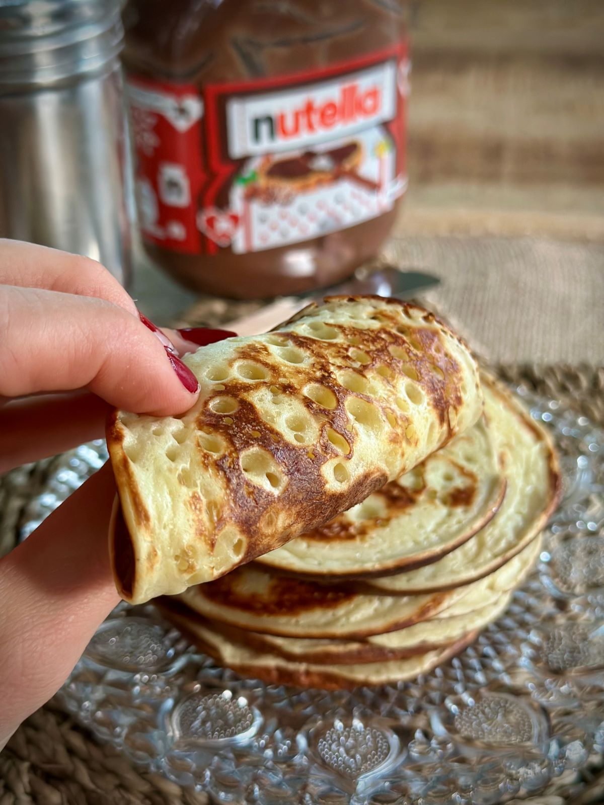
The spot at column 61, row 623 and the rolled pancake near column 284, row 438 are 5.9 centimetres apart.
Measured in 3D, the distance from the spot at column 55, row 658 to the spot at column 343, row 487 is 6.9 centimetres.
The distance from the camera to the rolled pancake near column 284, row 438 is 29.2 centimetres.
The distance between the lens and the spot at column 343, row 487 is 29.9 centimetres.
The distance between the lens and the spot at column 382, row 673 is 33.2 centimetres.
